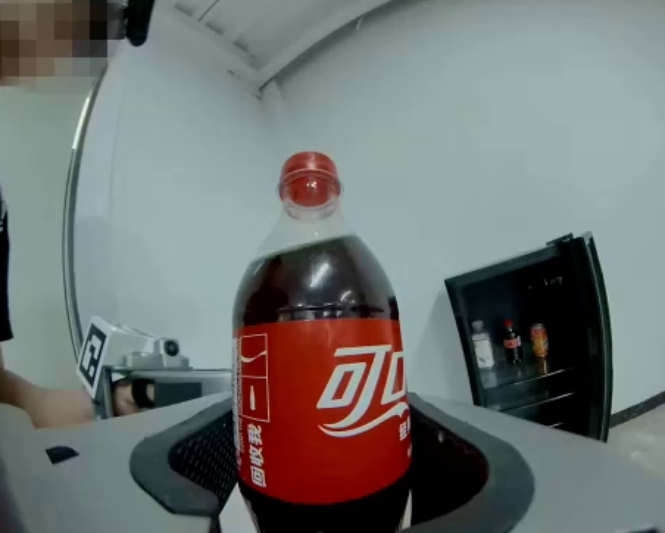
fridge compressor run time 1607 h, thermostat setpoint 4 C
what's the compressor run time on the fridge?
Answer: 1607 h
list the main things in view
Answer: cola bottle, gripper, mini fridge, drinks, person's arm, marker cube
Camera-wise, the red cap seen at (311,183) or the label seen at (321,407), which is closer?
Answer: The label
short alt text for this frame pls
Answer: Cola bottle up close, open mini fridge behind
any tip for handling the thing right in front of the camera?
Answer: Grip it gently around the body and keep it upright so the plastic doesn't get crushed.
